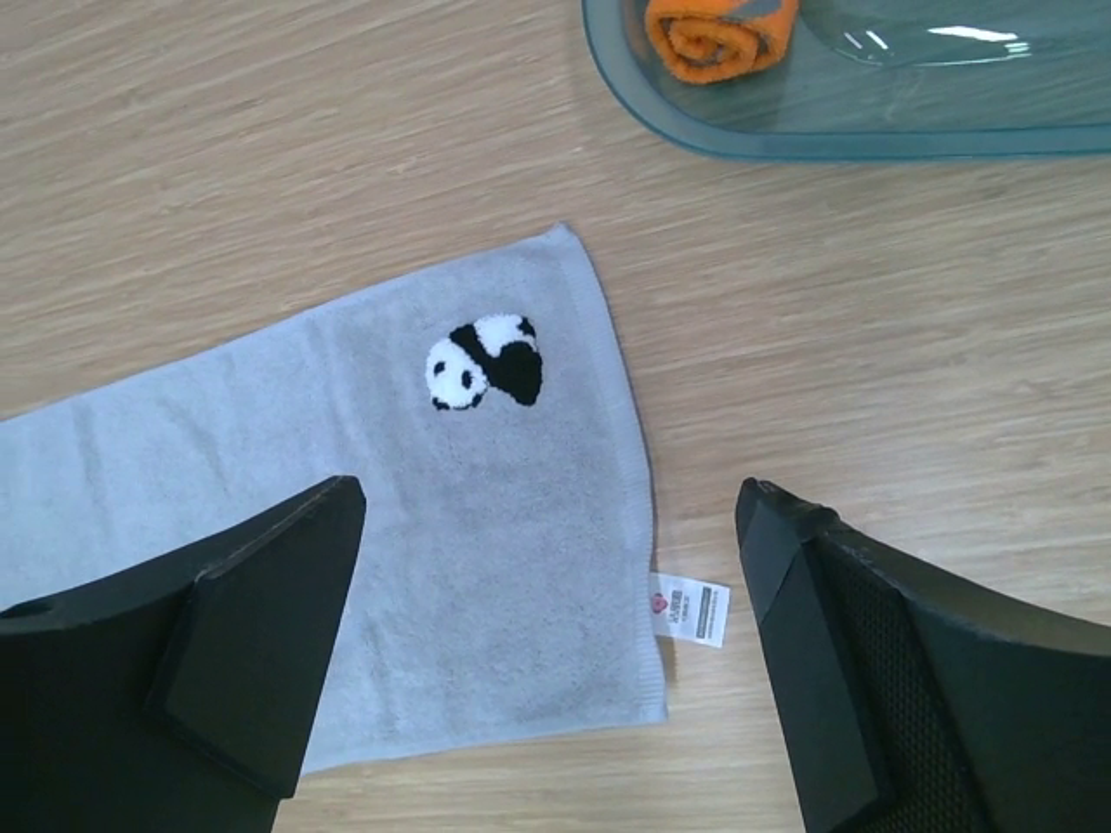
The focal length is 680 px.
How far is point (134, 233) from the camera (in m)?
0.427
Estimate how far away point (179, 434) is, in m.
0.410
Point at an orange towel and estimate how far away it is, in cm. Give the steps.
Position in the image: (707, 42)
Edges: (651, 41), (787, 41)
Apparent span = 787 - 651 = 136 px
True span ≈ 6.0 cm
Depth = focal length × true span / apparent span = 680 × 6.0 / 136 = 30.0 cm
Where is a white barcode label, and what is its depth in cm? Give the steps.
Position in the image: (688, 606)
Edges: (650, 602), (726, 617)
Apparent span = √((726 - 650)² + (617 - 602)²) = 77 px
True span ≈ 3.7 cm
Depth = focal length × true span / apparent span = 680 × 3.7 / 77 = 32.7 cm
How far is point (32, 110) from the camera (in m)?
0.454
